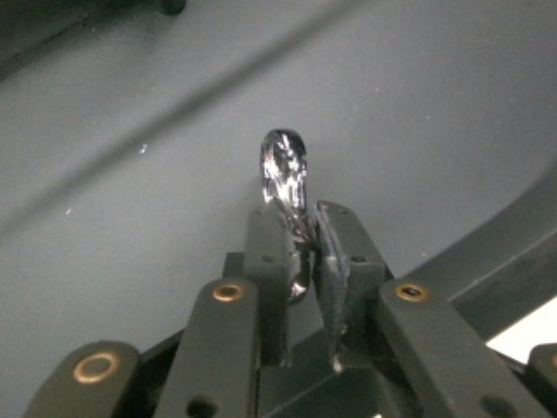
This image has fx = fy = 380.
### Please tell me the depth of the tray floor seen at (x=110, y=157) as seen from the camera. [cm] Answer in JSON.
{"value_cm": 12.6}

### How far from the camera would you say the spot at pixel (x=26, y=230) is in cm? Answer in JSON.
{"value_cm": 12.3}

### distance from camera to the spot at pixel (x=536, y=67) in cm? Answer in JSON.
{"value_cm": 14.2}

### Which one's nearer, the spot at pixel (x=331, y=269) or the spot at pixel (x=14, y=68)? Answer in JSON.
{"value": "spot at pixel (x=331, y=269)"}

### Guess how far the spot at pixel (x=467, y=67) is from the lens. [cm] Answer in JSON.
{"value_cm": 13.9}

